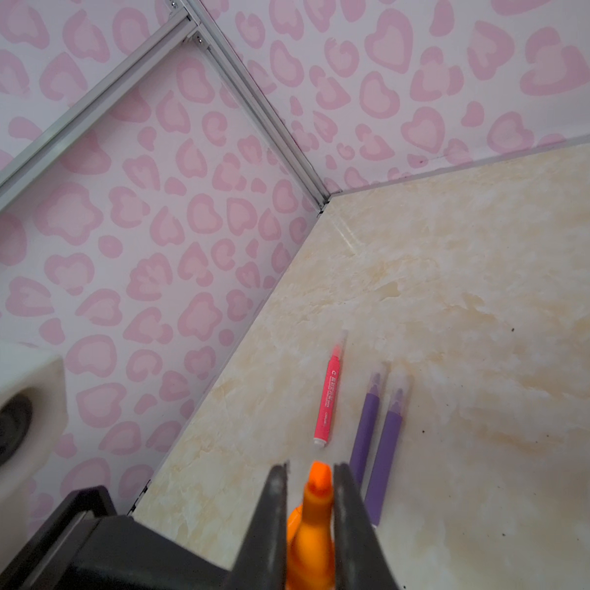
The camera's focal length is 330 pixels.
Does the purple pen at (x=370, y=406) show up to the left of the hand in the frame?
No.
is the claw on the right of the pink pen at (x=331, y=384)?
No.
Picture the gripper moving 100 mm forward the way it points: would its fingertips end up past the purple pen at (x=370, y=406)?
No.
